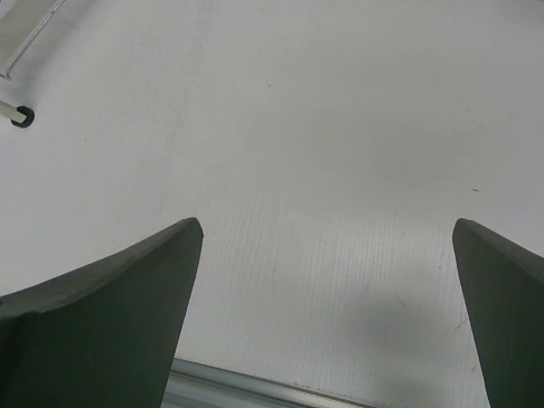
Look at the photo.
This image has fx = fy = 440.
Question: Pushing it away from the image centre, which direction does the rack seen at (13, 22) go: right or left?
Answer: left

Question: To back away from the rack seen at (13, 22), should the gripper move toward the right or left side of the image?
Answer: right

